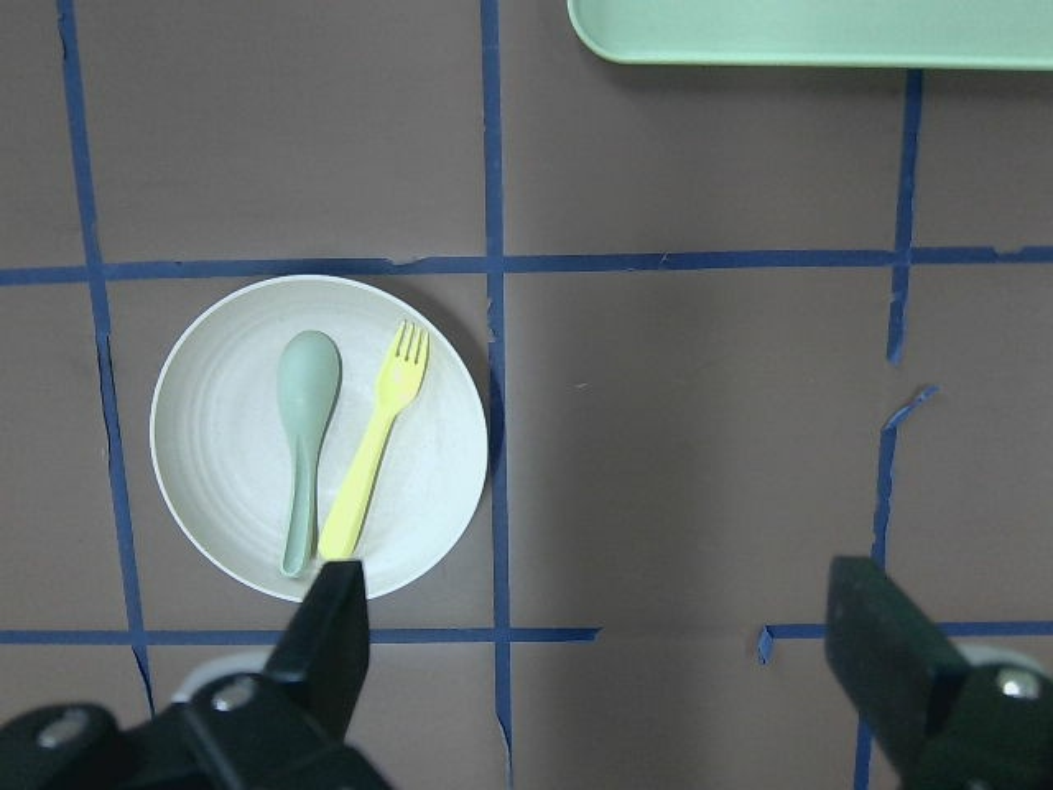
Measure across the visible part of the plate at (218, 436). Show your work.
Real size ≈ 19.7 cm
Edges: (150, 437), (486, 437)
Apparent size = 486 - 150 = 336 px
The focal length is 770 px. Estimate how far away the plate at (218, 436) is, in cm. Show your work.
Depth = focal length · real size / apparent size = 770 · 19.7 / 336 = 45.1 cm
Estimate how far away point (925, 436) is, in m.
0.472
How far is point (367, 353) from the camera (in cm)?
46.5
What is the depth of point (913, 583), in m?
0.490
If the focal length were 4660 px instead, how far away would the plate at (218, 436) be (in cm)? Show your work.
Depth = focal length · real size / apparent size = 4660 · 19.7 / 336 = 273.2 cm
